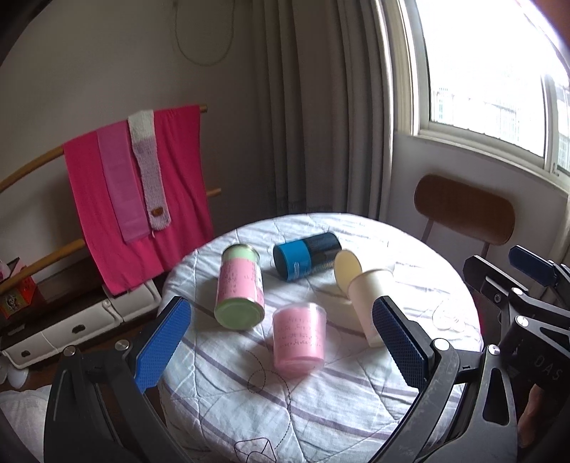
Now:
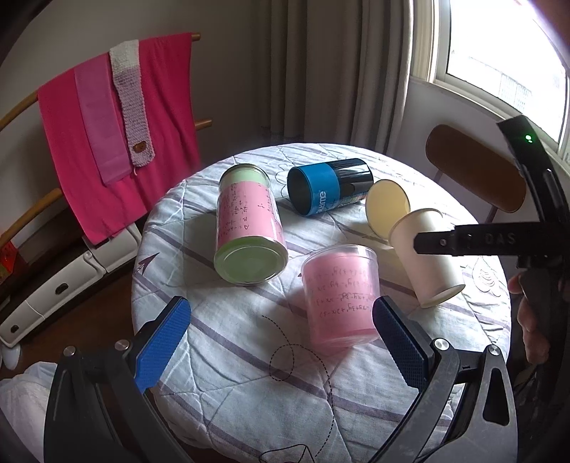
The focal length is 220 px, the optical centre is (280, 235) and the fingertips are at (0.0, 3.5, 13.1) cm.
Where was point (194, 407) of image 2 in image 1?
[193, 407]
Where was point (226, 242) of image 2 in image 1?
[222, 300]
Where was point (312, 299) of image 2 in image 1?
[275, 338]
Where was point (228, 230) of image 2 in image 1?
[223, 293]
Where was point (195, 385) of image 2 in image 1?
[196, 392]
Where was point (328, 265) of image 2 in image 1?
[285, 315]
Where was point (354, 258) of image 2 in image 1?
[305, 311]
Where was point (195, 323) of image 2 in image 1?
[200, 353]
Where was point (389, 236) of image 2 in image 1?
[347, 294]
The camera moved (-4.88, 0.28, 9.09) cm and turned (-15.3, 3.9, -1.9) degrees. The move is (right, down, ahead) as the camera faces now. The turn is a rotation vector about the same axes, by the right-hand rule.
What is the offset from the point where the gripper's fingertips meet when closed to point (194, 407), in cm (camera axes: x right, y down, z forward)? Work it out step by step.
Same point in image 1: (193, 407)
Lens distortion: too large to triangulate
Estimated depth ≈ 12.3 cm
Right of the camera ≈ -6.7 cm
Down from the camera ≈ 13.6 cm
Offset = (right, down, depth) - fingertips = (-6.7, 13.6, 12.3) - (0.0, 3.5, 13.1) = (-6.7, 10.1, -0.8) cm
Between the fingers? no
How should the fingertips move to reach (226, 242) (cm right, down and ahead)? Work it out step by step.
Same point in image 1: (222, 300)
Lens distortion: too large to triangulate
Estimated depth ≈ 17.5 cm
Right of the camera = (x - centre x) × depth / focal length = (226 - 280) × 17.5 / 220 = -4.3 cm
Down from the camera = (y - centre y) × depth / focal length = (242 - 235) × 17.5 / 220 = 0.6 cm
Offset = (right, down, depth) - fingertips = (-4.3, 0.6, 17.5) - (0.0, 3.5, 13.1) = (-4.3, -2.9, 4.4) cm
Between the fingers? no
